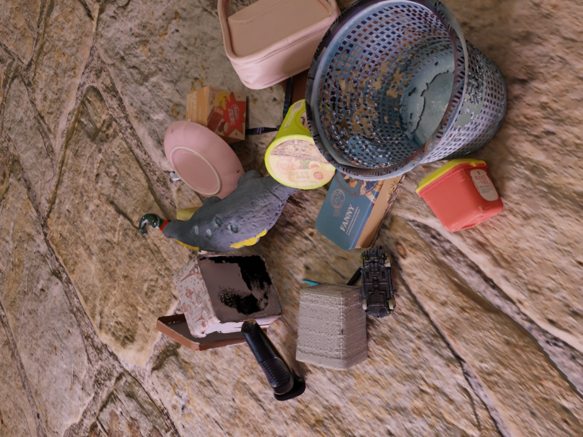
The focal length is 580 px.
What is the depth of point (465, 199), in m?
0.715
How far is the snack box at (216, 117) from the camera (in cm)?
113.6
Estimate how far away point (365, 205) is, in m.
0.867
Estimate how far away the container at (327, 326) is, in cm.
90.5
